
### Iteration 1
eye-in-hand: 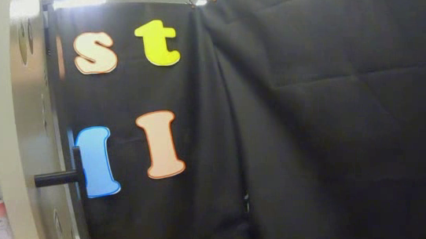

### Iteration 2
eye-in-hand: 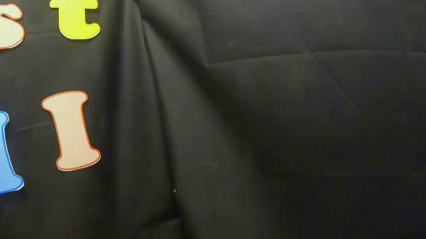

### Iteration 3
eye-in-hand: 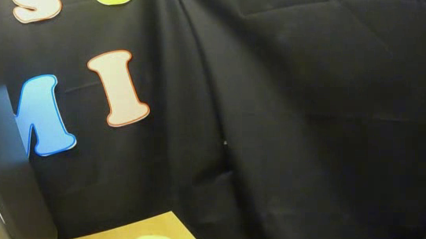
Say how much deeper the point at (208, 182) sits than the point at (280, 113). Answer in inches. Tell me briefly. 6 inches farther.
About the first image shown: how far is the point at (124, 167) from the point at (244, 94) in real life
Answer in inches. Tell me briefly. I get 23 inches.
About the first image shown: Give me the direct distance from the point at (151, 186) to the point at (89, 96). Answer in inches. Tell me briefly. Somewhere around 18 inches.
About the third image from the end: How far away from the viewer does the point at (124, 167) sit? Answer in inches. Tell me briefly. 34 inches, roughly.
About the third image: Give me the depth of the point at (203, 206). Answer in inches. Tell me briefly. About 37 inches.
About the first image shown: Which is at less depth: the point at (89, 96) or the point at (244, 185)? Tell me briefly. Pretty sure it's the point at (89, 96).
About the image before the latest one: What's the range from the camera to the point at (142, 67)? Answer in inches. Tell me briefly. 35 inches or so.
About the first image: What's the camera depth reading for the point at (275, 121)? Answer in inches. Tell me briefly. 37 inches, roughly.
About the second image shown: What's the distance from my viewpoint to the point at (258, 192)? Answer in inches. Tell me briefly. Approximately 29 inches.
